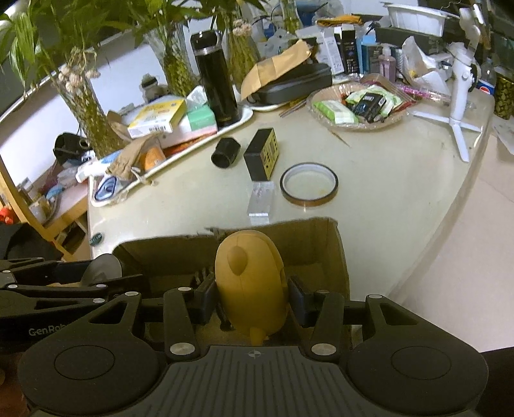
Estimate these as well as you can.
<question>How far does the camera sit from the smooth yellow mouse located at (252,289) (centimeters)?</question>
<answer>Around 11.3 centimeters</answer>
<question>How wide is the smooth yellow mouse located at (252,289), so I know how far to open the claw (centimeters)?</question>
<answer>Around 3.5 centimeters</answer>
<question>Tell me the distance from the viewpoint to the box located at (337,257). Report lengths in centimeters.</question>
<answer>Around 18.4 centimeters</answer>
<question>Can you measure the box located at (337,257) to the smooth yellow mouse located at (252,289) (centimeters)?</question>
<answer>Around 9.8 centimeters</answer>
